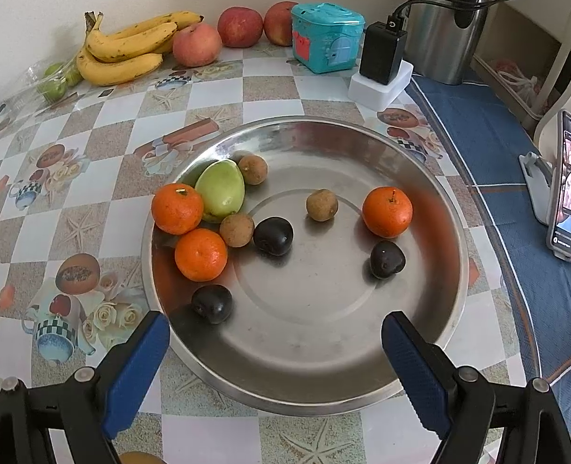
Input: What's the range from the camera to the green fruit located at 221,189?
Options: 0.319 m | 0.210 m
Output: 0.210 m
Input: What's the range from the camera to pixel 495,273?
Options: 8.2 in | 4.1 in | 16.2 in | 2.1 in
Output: 8.2 in
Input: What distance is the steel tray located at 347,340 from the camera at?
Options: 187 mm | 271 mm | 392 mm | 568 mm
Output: 187 mm
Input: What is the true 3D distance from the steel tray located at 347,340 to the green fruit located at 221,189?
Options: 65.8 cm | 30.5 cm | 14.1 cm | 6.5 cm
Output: 14.1 cm
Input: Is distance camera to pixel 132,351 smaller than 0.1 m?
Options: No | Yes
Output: Yes
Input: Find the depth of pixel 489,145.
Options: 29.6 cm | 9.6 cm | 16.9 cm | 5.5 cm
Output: 29.6 cm
